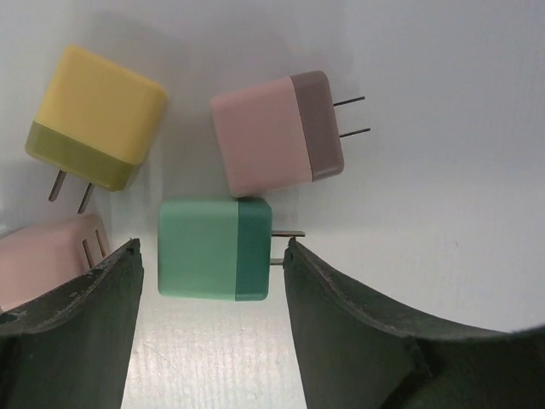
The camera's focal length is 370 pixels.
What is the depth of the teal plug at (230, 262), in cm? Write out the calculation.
Actual span ≈ 4.1 cm
Endpoints: (230, 198), (230, 300)
Span in pixels = 300 - 198 = 102 px
Distance from the camera = focal length * actual span / span in pixels = 370 * 4.1 / 102 = 14.9 cm
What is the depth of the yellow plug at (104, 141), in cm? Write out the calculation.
Actual span ≈ 4.2 cm
Endpoints: (38, 111), (143, 159)
Span in pixels = sqrt((143 - 38)^2 + (159 - 111)^2) = 115 px
Distance from the camera = focal length * actual span / span in pixels = 370 * 4.2 / 115 = 13.5 cm
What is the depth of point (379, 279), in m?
0.177
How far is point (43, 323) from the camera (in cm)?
7.0
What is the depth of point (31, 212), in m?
0.168
